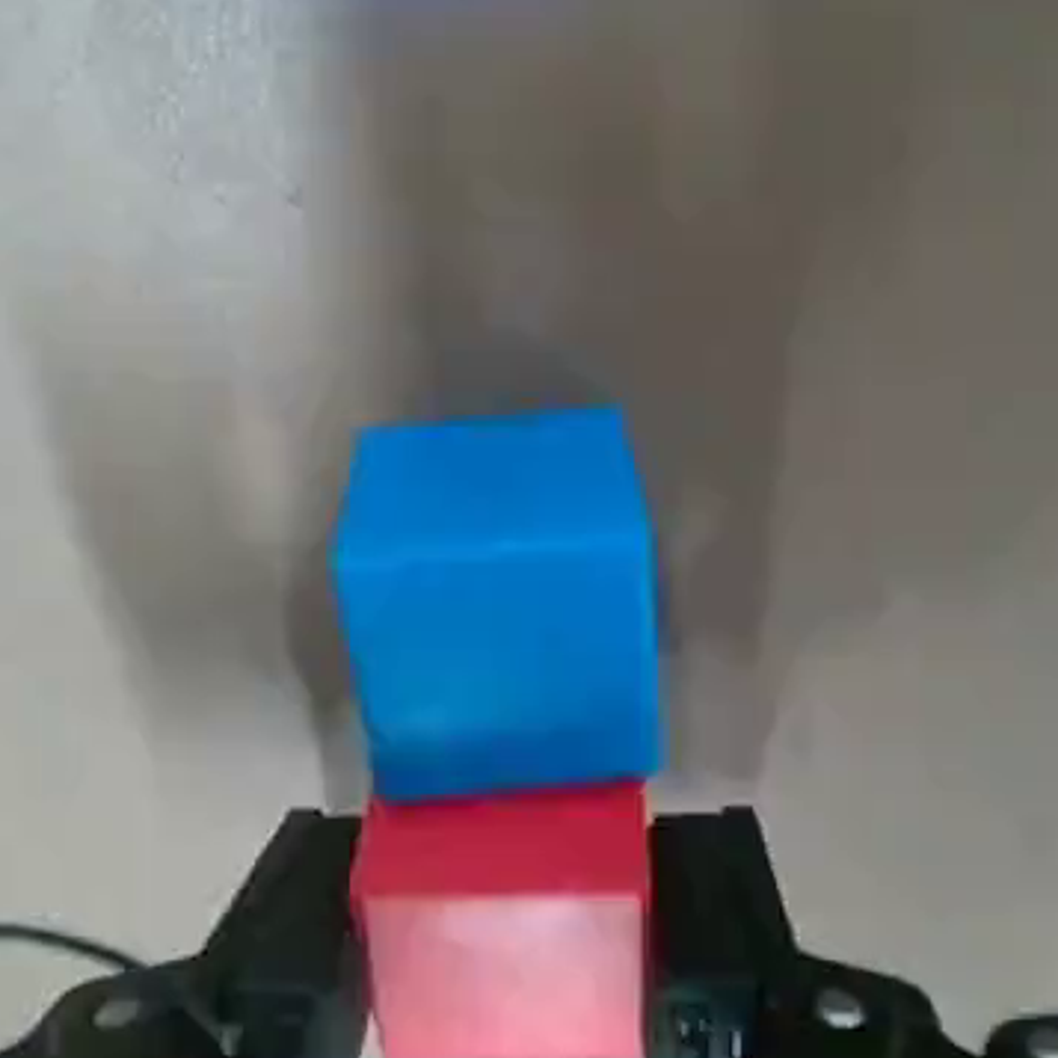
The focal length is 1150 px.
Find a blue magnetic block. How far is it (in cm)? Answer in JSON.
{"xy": [490, 558], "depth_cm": 12.1}
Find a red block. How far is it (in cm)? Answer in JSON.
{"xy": [499, 902], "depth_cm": 11.9}
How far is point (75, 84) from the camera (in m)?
0.13
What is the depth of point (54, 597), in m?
0.16
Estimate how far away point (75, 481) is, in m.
0.15
